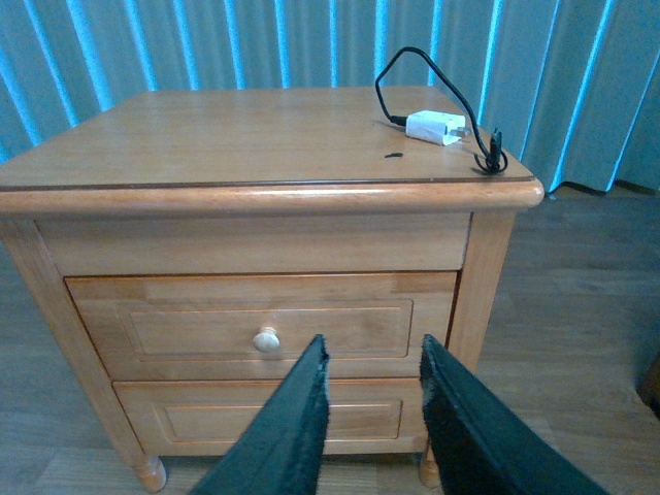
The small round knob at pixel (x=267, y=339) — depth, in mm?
402
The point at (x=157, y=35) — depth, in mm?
1158
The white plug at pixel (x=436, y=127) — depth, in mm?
399
